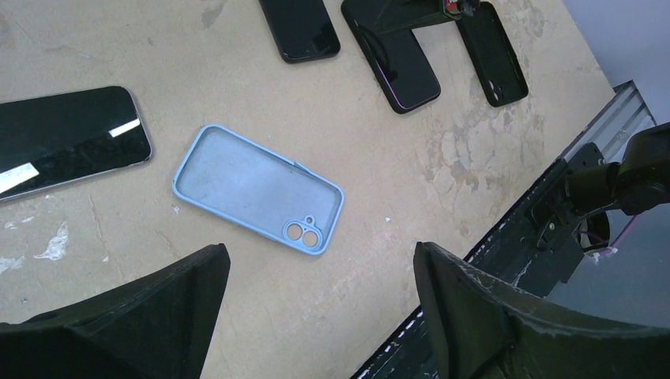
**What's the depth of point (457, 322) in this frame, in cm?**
10 centimetres

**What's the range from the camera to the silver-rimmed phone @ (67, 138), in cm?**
26 centimetres

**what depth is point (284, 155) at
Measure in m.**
0.34 metres

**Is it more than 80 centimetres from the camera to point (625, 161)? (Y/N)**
N

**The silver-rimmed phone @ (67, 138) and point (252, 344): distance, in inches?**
9 inches

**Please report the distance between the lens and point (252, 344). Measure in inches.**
12 inches

